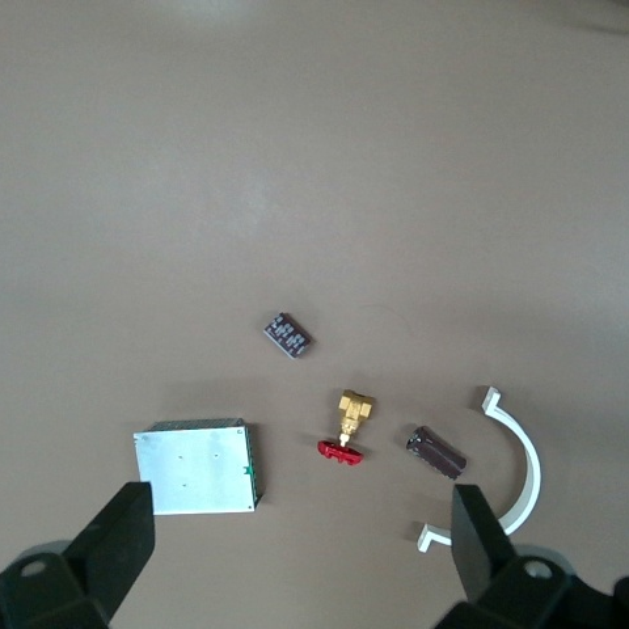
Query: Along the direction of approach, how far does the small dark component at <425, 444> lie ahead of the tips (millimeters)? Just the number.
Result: 378
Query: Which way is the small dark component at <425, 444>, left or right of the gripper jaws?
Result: right
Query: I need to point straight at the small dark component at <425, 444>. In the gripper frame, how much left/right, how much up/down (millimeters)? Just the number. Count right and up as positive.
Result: [108, -107]
